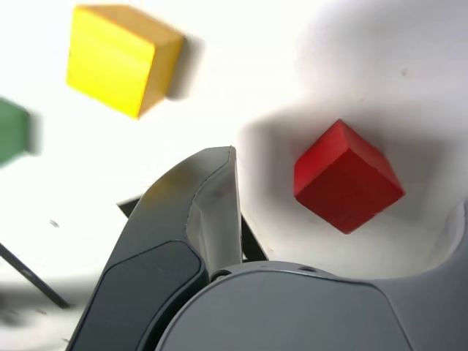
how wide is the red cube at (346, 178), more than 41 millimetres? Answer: yes
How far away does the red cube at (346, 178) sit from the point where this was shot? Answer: About 143 millimetres from the camera.
